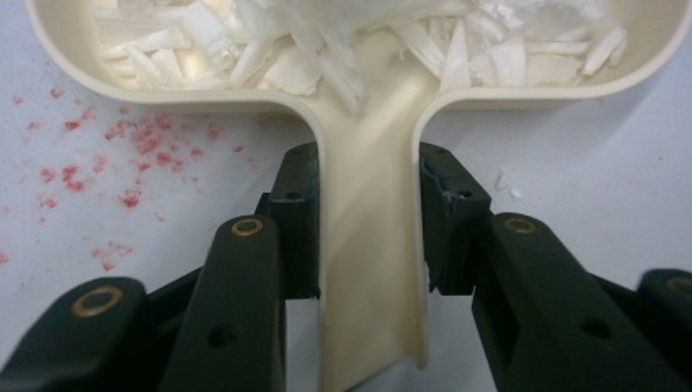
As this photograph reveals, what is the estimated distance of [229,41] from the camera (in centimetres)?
9.4

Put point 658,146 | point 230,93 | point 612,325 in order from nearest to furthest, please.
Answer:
point 612,325
point 230,93
point 658,146

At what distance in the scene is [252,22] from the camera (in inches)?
3.64

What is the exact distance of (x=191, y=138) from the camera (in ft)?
0.363

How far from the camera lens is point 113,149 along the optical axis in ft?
0.363

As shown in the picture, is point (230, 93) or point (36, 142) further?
point (36, 142)

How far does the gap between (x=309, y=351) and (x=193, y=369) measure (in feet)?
0.241

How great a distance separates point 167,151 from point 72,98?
0.035 meters

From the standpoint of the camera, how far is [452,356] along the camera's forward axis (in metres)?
0.110

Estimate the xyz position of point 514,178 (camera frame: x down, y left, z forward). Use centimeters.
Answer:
(-0.5, -5.2, 10.9)

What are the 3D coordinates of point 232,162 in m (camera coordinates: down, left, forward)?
(-0.011, 0.035, 0.110)

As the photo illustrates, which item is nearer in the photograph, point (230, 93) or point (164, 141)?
point (230, 93)

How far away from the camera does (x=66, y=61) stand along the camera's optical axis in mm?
85

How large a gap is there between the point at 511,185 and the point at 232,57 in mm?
90

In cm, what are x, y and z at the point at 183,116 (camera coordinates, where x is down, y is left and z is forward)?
(-2.5, 5.1, 11.1)

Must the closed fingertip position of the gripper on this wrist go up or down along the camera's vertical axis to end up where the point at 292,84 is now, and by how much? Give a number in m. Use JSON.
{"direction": "up", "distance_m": 0.026}

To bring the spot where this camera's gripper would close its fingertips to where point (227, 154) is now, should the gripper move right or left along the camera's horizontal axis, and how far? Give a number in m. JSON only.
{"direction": "left", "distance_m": 0.042}

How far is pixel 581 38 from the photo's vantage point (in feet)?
0.324

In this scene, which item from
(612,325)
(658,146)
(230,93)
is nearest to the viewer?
(612,325)

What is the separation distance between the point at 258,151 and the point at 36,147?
7.1 centimetres

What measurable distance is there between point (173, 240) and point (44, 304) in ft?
0.148

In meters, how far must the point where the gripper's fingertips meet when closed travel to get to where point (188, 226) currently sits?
0.056

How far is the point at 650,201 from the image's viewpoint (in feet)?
0.357

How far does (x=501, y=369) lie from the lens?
5.9cm

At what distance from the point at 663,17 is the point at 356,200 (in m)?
0.093

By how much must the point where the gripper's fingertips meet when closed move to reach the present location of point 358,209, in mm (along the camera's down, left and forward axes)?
(8, 2, -13)

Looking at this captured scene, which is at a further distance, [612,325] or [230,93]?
[230,93]
